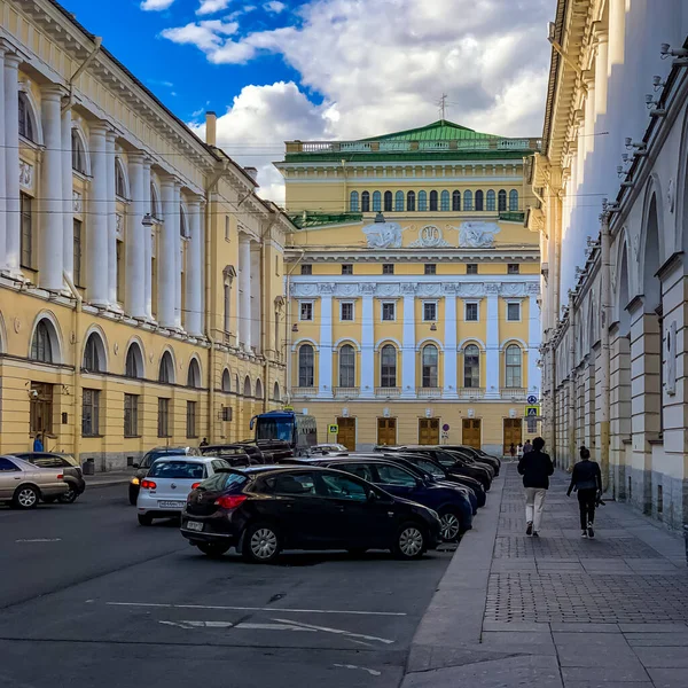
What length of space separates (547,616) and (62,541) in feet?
37.3

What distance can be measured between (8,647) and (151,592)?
375 cm

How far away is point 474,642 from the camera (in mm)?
10562

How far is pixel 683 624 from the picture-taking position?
1135cm

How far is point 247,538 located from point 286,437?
1783 inches

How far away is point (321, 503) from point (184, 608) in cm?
519

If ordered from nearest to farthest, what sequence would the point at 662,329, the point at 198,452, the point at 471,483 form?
the point at 662,329
the point at 471,483
the point at 198,452

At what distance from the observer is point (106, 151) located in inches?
2009

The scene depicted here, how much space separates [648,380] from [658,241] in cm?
280

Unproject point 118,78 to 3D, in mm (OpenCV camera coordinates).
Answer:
(-9522, -11219, 51500)

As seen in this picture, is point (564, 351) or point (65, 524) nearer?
point (65, 524)

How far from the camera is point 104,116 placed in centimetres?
5084

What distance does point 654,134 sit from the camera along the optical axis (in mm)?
21500

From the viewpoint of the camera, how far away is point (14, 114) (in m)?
41.1

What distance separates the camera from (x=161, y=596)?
13656 millimetres

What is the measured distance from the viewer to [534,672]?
9.22 meters

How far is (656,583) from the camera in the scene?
1464cm

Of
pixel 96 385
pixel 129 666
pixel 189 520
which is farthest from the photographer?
pixel 96 385

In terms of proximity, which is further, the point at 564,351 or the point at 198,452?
the point at 564,351

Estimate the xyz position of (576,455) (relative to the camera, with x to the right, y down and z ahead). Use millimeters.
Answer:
(8724, 4200, 45781)

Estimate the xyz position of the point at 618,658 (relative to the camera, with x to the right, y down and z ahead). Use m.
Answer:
(2.18, 2.50, 9.69)

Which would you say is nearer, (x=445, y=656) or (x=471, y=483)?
(x=445, y=656)

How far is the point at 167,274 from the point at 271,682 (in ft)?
174
